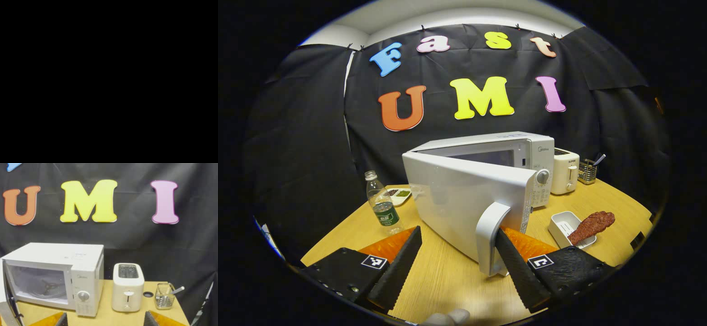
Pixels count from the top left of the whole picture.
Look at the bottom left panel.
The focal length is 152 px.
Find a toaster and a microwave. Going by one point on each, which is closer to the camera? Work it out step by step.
Toaster: pixel (128, 287), depth ≈ 55.7 cm
Microwave: pixel (52, 278), depth ≈ 76.3 cm
Depths: 55.7 < 76.3
Answer: toaster
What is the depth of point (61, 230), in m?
0.956
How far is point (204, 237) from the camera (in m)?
0.794
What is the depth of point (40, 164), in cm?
80.3
